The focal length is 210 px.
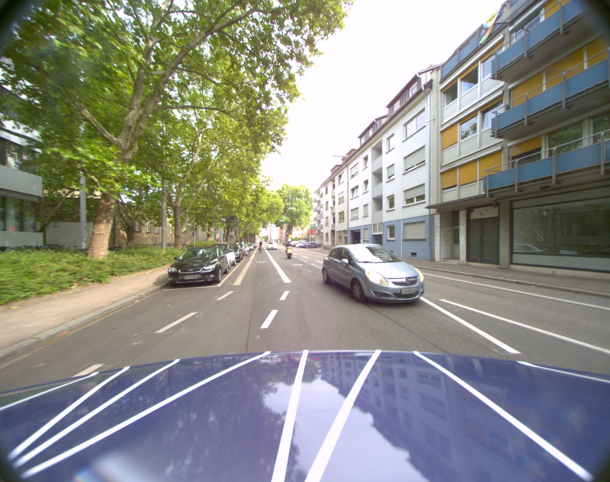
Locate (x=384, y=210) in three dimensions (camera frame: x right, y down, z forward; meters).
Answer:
(7.60, -3.23, 20.89)

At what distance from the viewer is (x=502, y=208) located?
419 inches

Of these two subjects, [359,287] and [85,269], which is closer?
[359,287]

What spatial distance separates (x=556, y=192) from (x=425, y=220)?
7.06 metres

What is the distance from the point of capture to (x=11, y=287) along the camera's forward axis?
5.08 m

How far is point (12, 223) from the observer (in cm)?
1709

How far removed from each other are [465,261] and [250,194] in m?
23.1

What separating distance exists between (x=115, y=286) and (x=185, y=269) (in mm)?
2750

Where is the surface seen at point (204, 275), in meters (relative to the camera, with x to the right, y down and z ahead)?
(-3.58, 1.13, 7.51)

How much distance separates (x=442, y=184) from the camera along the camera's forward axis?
14288 millimetres

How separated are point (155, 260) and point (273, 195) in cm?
3888

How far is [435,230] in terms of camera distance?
14763 mm

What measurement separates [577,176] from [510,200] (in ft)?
10.2

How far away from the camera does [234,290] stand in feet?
25.0

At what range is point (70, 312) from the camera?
5.14 meters

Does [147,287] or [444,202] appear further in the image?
[444,202]

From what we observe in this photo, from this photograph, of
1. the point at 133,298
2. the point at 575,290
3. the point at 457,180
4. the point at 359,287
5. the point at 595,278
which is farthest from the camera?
the point at 457,180

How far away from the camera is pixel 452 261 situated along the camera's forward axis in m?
13.8

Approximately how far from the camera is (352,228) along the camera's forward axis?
28441mm

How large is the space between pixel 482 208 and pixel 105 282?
17.7 metres

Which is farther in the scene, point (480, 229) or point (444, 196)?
point (444, 196)

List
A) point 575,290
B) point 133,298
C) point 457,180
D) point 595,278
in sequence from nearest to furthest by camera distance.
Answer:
point 133,298 < point 575,290 < point 595,278 < point 457,180

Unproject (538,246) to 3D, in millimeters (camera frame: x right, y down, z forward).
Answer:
(11626, 157, 10729)
